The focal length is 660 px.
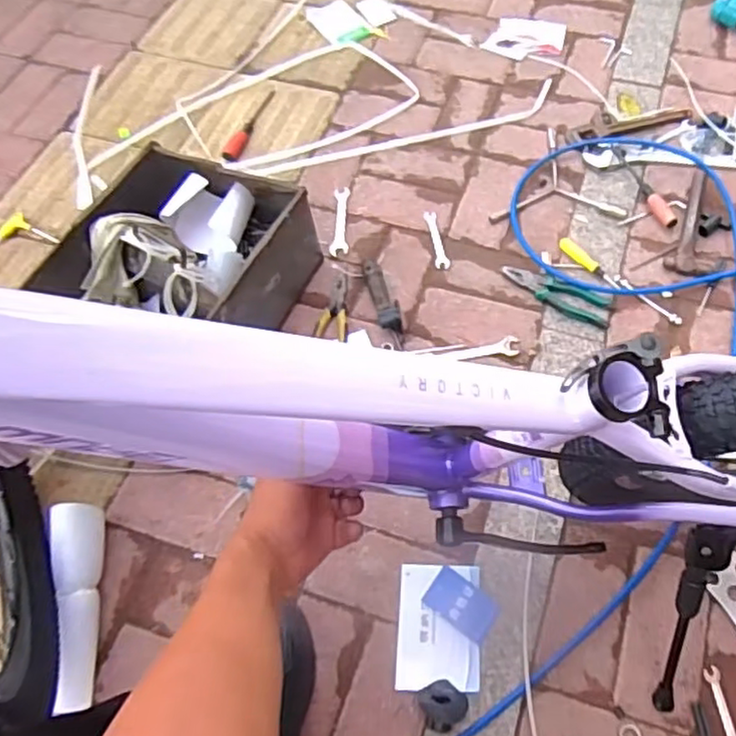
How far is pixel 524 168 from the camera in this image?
3.770 ft

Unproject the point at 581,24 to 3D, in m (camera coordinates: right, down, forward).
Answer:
(0.454, -0.731, 1.314)

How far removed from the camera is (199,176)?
1.05m

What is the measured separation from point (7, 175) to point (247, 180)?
1.908 feet

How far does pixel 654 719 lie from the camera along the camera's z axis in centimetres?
75.2

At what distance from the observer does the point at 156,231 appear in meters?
0.98

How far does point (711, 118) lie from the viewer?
3.713ft

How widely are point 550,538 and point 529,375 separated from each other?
0.55m

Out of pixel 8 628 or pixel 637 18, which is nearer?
pixel 8 628

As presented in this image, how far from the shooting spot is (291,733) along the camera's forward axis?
803 millimetres

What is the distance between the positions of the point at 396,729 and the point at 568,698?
0.671 ft

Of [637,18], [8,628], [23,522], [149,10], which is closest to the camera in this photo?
[8,628]

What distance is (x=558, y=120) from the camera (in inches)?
46.94

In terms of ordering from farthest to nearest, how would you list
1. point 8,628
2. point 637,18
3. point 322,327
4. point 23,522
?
point 637,18 → point 322,327 → point 23,522 → point 8,628

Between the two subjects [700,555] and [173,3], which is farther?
[173,3]

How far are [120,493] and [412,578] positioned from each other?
16.73 inches

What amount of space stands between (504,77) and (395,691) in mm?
1101

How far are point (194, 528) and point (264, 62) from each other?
971 mm

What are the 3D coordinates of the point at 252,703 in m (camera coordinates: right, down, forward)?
(-0.066, 0.199, 0.418)

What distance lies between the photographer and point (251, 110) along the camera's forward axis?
1.31m

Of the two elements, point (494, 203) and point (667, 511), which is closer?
point (667, 511)

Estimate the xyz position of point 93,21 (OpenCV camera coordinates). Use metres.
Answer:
(-0.605, -0.777, 1.510)

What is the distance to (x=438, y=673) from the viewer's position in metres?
0.81
